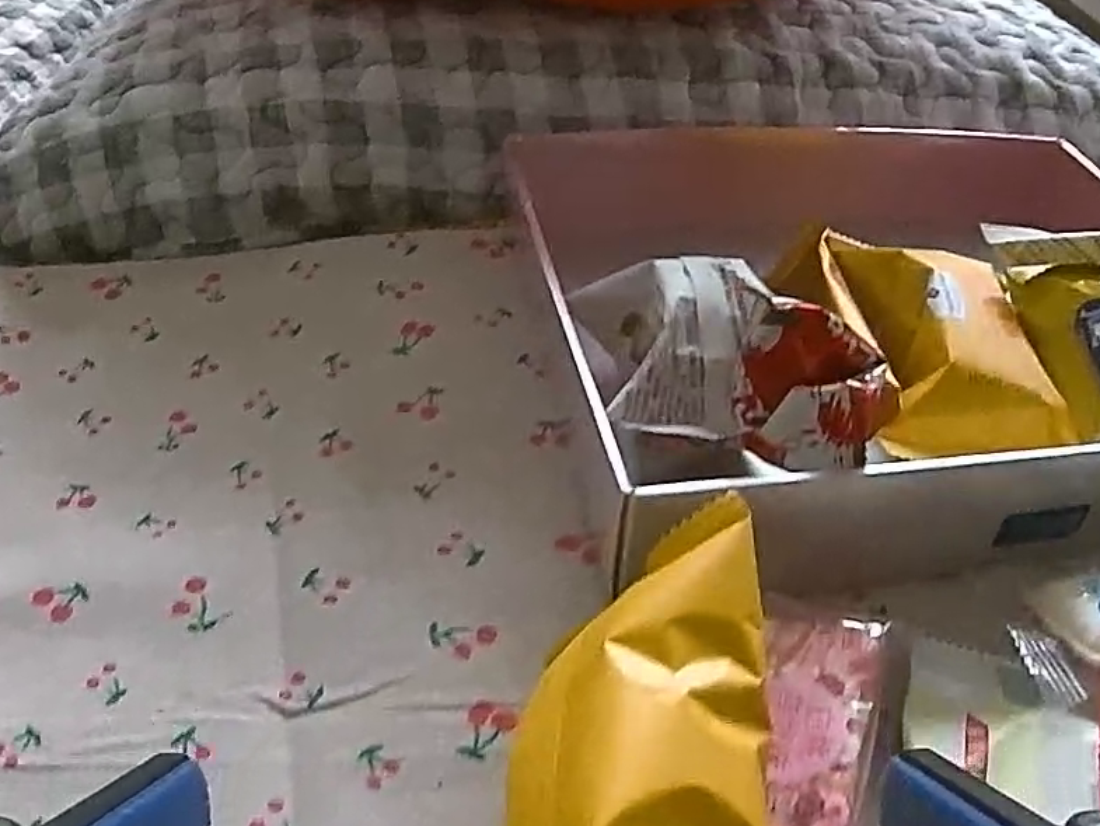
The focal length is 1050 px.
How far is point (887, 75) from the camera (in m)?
0.42
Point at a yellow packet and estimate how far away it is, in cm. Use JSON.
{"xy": [635, 800], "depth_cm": 17.8}
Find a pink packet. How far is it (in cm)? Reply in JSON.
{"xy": [817, 769], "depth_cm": 21.7}
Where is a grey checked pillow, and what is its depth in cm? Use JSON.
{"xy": [552, 124], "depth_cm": 40.4}
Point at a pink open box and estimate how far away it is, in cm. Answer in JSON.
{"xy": [973, 530], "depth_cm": 27.2}
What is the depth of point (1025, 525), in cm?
27.3
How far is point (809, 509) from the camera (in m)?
0.25
